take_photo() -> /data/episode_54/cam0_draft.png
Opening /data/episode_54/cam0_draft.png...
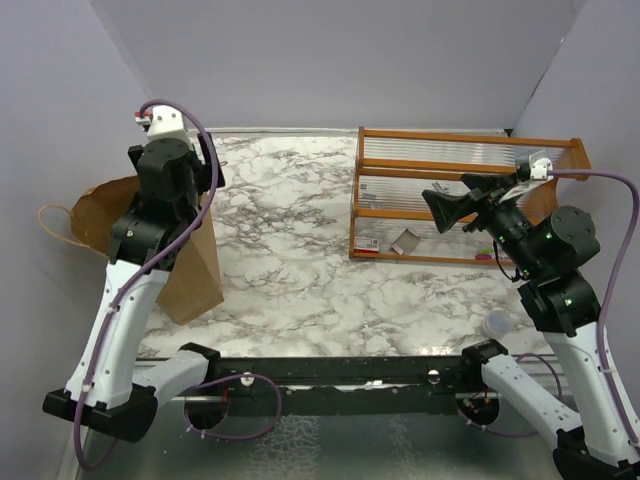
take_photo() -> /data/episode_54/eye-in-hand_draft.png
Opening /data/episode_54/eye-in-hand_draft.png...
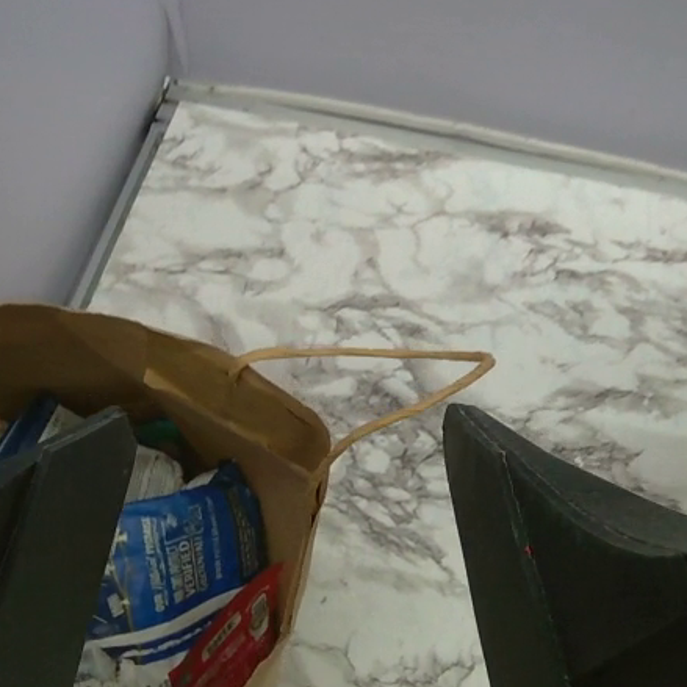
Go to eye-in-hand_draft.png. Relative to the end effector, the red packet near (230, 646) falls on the left.
